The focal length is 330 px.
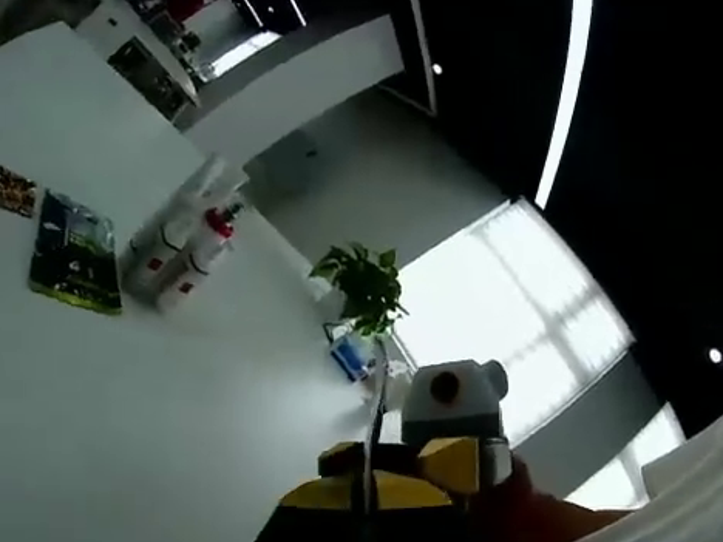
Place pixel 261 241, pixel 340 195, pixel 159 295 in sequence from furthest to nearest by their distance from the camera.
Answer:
pixel 340 195, pixel 261 241, pixel 159 295

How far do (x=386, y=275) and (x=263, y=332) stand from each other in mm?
744

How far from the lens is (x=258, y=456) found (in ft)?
1.048

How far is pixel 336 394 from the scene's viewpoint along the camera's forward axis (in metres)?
0.749

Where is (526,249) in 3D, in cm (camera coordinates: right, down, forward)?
(141.1, -22.8, 257.5)

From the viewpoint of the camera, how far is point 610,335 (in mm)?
2130

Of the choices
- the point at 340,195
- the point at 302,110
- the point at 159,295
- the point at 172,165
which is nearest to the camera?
the point at 159,295

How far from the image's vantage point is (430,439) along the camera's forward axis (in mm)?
207

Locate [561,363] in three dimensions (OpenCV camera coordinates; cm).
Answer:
(159.1, 67.3, 216.2)

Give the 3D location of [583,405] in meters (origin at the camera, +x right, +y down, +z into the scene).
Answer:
(1.761, 0.977, 1.977)

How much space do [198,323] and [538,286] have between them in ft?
8.668

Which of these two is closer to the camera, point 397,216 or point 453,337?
point 453,337

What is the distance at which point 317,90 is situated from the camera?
8.329ft

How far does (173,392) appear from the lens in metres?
0.266

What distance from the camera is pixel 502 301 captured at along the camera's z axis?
245.8 cm

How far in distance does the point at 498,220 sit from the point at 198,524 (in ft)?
9.721

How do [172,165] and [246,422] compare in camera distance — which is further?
[172,165]

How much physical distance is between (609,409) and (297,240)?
313.9 centimetres

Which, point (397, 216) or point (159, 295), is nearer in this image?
point (159, 295)

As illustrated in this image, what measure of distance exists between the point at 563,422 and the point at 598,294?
113.3 centimetres

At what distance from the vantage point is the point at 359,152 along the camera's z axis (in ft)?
10.701

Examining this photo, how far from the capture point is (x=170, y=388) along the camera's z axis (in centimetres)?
26.6

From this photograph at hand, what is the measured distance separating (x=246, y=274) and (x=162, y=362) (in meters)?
0.454
